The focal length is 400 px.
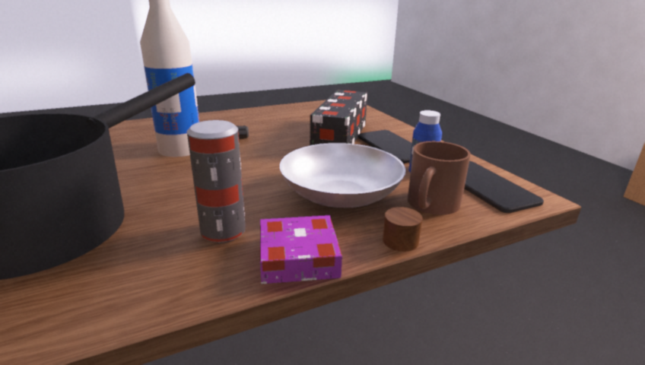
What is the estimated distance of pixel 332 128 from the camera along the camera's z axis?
0.699 metres

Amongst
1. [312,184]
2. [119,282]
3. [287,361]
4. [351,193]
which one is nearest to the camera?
[119,282]

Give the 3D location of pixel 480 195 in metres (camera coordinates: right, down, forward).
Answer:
(0.226, 0.019, 0.577)

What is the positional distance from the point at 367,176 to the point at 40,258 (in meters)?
0.422

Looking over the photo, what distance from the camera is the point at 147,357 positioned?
1.148ft

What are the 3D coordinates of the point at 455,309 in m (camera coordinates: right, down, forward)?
(0.551, 0.529, 1.674)

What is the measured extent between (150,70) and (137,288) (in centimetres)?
38.4

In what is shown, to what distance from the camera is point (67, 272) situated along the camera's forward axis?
41.7 centimetres

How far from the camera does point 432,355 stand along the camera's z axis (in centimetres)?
146.4

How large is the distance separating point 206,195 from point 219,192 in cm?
1.5

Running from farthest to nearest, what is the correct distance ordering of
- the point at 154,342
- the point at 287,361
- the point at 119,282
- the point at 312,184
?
1. the point at 287,361
2. the point at 312,184
3. the point at 119,282
4. the point at 154,342

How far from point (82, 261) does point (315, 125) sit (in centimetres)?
41.0

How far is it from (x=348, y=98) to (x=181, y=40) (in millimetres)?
328

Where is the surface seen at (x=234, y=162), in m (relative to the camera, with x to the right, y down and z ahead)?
(-0.095, -0.022, 0.435)

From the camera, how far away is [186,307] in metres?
0.375

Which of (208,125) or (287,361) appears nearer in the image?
(208,125)

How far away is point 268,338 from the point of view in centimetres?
151.9

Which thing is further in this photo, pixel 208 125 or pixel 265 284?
pixel 208 125

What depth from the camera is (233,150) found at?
1.408 ft

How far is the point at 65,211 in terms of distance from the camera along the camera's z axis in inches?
16.30

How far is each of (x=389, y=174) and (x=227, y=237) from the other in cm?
25.7

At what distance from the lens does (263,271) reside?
15.71 inches

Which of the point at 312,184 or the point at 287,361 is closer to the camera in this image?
the point at 312,184
